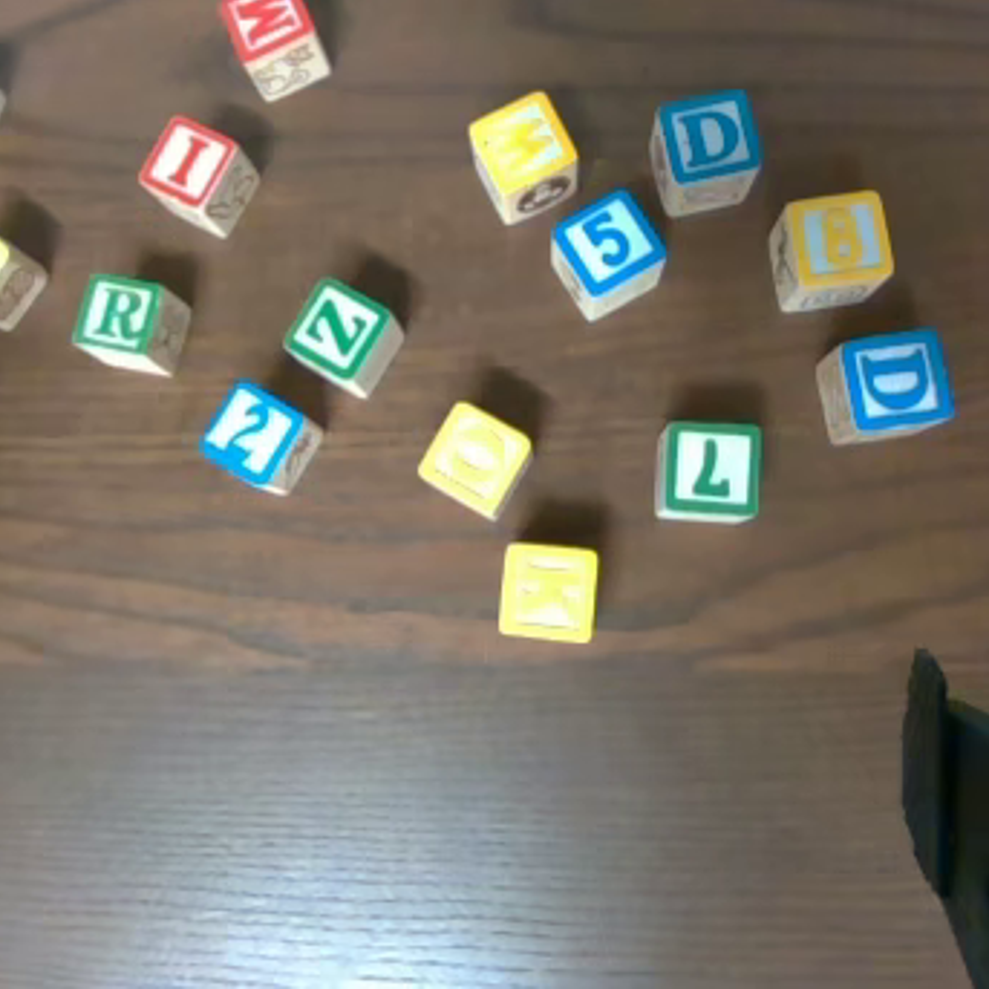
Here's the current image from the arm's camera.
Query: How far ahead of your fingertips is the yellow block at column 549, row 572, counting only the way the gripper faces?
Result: The yellow block at column 549, row 572 is 19.6 cm ahead.
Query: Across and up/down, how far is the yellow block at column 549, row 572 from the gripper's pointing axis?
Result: Shift 4.7 cm right and 9.0 cm down.
